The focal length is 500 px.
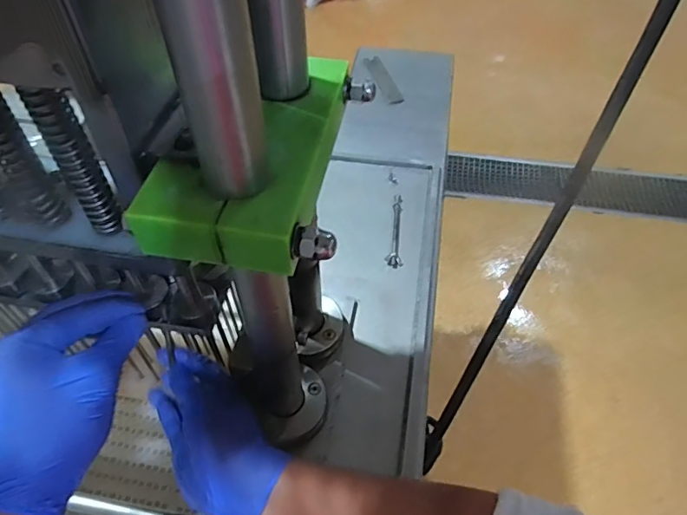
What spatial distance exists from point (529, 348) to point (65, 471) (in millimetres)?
1572

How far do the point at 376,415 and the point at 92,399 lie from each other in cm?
27.4

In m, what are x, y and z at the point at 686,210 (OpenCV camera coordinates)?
(1.523, -0.210, 2.209)

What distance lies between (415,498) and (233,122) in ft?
0.94

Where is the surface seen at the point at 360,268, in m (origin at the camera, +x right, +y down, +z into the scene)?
(0.021, 0.013, 0.619)

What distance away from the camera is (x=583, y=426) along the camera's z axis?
1481 millimetres

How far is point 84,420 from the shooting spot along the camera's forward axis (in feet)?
0.99

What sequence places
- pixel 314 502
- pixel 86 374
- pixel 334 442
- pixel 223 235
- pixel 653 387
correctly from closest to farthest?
pixel 223 235, pixel 86 374, pixel 314 502, pixel 334 442, pixel 653 387

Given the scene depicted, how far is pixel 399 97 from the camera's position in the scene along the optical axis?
86.2cm

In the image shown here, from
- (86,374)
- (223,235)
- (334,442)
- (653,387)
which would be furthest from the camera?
(653,387)

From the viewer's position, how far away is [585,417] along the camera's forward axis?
4.911ft

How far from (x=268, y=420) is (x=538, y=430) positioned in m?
1.25

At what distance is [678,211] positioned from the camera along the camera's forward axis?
2.23 metres

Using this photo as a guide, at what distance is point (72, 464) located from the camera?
11.54 inches

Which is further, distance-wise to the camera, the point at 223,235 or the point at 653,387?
the point at 653,387

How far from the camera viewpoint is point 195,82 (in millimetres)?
213

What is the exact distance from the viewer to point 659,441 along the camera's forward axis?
1436 millimetres

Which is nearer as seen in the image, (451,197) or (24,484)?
(24,484)

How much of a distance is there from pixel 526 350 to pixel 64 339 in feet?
5.10

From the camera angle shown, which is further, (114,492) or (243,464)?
(114,492)

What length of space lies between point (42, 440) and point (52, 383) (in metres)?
0.03

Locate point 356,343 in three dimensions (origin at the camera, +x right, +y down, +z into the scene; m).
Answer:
(0.015, 0.096, 0.552)

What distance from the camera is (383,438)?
48.0 centimetres
